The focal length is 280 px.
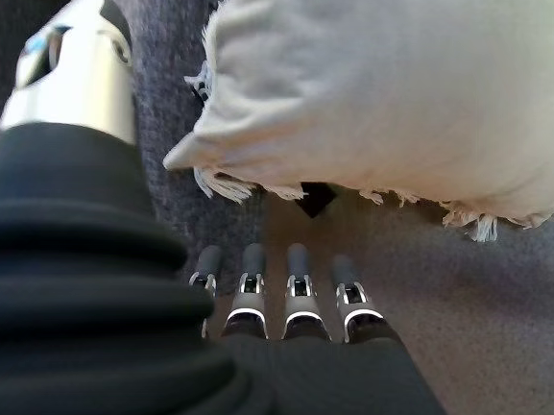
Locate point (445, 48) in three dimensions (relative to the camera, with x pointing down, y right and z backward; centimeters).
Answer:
(-9.4, 9.9, -17.5)

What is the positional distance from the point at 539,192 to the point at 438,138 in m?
0.15

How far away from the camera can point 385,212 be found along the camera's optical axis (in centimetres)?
48.1

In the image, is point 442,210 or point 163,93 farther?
point 442,210

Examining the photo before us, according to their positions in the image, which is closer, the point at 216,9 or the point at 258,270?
the point at 258,270

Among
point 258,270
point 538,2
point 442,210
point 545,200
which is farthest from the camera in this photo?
point 442,210

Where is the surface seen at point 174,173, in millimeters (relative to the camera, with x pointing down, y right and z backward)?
(-29, -88, -239)

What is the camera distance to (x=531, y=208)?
30.0 centimetres

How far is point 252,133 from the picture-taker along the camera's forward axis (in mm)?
194

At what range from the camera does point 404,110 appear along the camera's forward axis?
19.4cm

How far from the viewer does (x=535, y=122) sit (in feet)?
0.75

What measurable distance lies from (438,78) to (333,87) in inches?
2.63

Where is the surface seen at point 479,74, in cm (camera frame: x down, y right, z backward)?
(-8.6, 13.0, -19.1)

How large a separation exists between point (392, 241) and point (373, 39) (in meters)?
0.37

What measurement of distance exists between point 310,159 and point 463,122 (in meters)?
0.11

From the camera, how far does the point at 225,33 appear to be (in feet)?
0.63

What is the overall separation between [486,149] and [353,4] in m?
0.15

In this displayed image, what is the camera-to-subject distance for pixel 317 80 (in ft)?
0.58

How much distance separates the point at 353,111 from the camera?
0.616ft

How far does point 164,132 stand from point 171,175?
36 mm

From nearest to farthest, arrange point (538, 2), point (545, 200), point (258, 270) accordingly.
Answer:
1. point (258, 270)
2. point (538, 2)
3. point (545, 200)

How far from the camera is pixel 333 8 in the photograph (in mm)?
165
